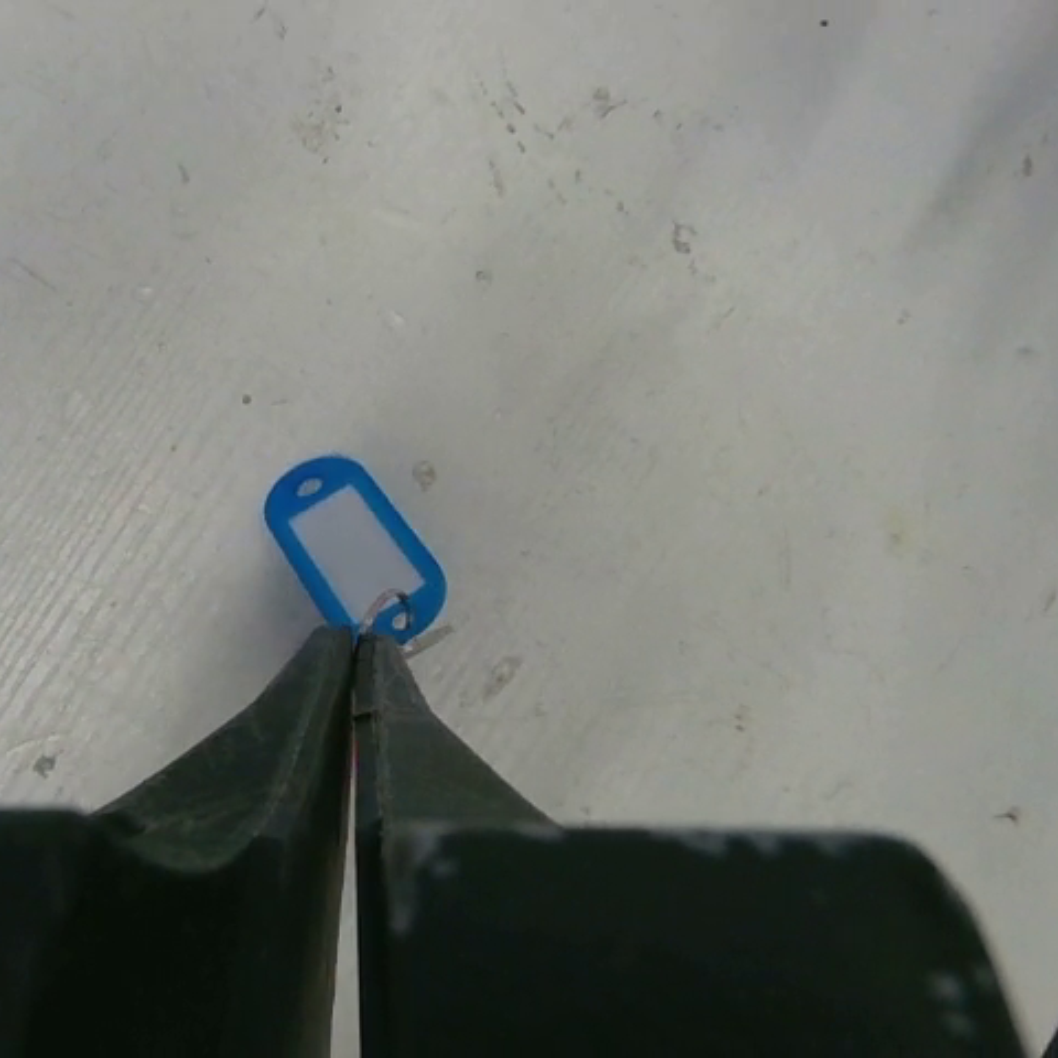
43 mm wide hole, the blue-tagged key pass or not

Yes

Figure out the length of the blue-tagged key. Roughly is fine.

42 mm

